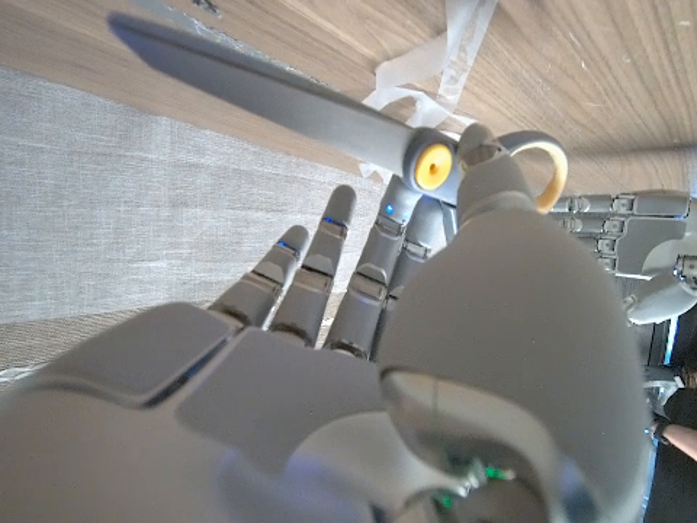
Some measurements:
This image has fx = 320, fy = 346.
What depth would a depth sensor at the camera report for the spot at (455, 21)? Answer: I'd say 0.188m.
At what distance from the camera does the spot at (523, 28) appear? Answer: Depth: 0.184m.
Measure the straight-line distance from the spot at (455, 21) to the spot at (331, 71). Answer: About 0.116m apart.
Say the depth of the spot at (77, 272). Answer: Maybe 0.437m.
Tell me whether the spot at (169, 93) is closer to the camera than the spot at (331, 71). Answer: no
